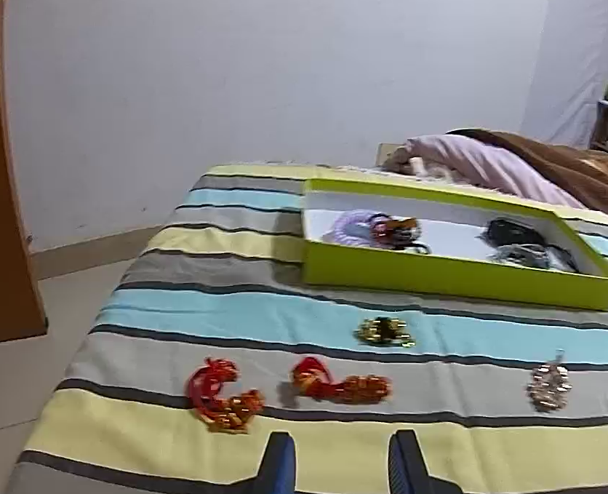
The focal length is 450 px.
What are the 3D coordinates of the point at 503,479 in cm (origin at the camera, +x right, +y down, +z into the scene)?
(9.7, 11.0, 17.9)

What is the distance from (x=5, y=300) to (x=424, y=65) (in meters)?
1.535

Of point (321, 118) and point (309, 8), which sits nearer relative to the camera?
point (309, 8)

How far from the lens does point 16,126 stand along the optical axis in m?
1.057

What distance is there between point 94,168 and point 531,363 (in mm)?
1269

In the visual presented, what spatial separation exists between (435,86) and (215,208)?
56.07 inches

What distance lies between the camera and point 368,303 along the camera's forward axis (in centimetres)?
30.6

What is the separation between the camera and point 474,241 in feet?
1.370

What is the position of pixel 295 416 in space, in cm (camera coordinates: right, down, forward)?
(-0.5, 8.4, 21.2)

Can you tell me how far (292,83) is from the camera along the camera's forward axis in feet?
4.502

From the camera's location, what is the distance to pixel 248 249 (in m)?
0.363

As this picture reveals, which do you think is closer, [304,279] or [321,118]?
[304,279]

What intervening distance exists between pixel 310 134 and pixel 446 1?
2.449 feet

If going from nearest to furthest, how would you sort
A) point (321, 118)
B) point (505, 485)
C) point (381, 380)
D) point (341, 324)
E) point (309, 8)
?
1. point (505, 485)
2. point (381, 380)
3. point (341, 324)
4. point (309, 8)
5. point (321, 118)

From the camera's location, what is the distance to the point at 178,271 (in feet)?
1.062

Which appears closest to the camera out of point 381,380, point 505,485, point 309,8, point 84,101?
point 505,485

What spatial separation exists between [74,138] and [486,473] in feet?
4.278

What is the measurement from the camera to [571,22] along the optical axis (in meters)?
1.732

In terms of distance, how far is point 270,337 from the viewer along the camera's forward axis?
26.7cm

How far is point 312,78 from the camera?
139.0 cm

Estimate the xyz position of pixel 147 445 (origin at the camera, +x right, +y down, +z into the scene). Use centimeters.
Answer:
(-7.6, 9.0, 18.7)

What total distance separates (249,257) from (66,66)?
108.1 cm

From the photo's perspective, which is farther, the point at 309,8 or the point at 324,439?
the point at 309,8
